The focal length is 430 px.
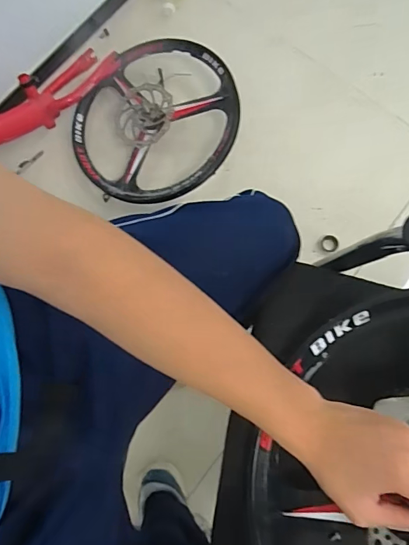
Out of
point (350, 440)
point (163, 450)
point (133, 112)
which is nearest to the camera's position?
point (350, 440)

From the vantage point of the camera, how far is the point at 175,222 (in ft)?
1.68

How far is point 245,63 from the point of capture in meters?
1.18

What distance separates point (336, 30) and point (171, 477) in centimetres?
120.7

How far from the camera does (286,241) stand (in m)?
0.52

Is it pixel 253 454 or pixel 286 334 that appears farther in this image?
pixel 286 334

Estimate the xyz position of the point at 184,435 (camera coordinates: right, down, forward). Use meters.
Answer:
(-0.039, 0.347, 0.913)

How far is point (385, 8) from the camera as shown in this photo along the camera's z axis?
1181 millimetres

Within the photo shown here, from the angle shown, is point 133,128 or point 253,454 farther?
point 133,128

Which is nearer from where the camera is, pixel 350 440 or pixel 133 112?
pixel 350 440

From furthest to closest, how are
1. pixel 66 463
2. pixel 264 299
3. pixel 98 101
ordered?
pixel 98 101, pixel 264 299, pixel 66 463

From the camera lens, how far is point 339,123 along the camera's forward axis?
1091mm

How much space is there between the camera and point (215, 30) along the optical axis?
117.7cm

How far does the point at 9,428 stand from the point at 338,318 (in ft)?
1.20

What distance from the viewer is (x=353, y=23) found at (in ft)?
3.87

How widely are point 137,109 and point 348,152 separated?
21.23 inches

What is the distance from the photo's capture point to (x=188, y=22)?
3.873 ft

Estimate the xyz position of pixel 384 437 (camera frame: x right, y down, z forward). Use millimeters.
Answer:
(136, 124, 317)

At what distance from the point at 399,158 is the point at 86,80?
0.80 m

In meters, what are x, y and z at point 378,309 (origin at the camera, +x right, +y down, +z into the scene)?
(0.194, 0.041, 0.465)

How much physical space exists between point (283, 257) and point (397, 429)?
0.813 ft

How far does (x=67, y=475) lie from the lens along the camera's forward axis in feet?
1.48

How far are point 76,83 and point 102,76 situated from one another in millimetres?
69
